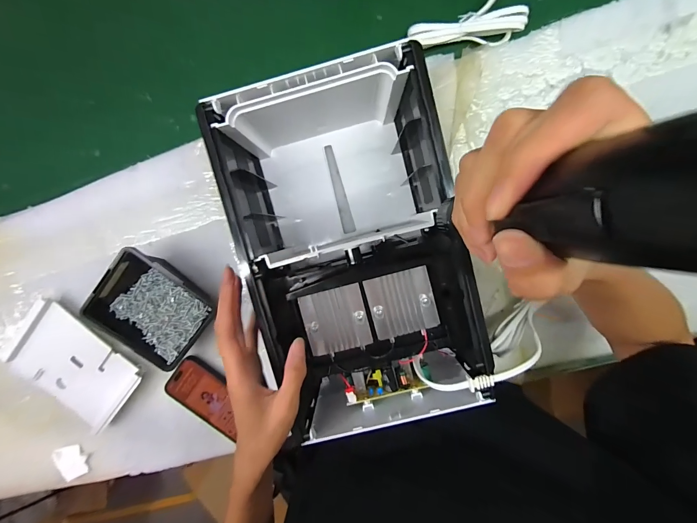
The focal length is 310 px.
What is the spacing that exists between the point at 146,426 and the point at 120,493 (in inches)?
54.74

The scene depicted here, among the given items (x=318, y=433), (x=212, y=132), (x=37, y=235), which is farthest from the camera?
(x=37, y=235)

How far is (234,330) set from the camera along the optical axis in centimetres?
27.9

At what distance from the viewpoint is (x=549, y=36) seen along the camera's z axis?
37.5 cm

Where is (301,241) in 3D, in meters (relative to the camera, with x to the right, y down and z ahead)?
(-0.064, -0.027, 0.428)

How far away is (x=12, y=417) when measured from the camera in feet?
1.646

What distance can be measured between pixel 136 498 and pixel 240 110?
6.225ft

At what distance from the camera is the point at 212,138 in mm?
287

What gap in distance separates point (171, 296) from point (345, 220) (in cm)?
26.4

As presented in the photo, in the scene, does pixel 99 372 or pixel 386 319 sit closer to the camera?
pixel 386 319

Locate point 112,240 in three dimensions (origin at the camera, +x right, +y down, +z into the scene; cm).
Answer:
(-35.2, -3.1, 46.8)

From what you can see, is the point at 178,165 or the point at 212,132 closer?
the point at 212,132

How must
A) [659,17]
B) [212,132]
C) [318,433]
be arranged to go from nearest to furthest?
[212,132] < [318,433] < [659,17]

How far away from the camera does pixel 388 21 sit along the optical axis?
0.412 metres

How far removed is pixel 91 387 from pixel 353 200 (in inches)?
18.64

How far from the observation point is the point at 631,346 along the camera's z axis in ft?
1.040

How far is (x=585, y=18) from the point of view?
370 mm

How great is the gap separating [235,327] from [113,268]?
0.232m

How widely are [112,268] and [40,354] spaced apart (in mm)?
219

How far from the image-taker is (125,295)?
437mm

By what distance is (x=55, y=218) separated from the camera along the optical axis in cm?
44.5

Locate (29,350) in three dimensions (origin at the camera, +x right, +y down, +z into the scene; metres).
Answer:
(-0.476, 0.133, 0.467)

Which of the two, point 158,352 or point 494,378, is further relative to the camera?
point 158,352
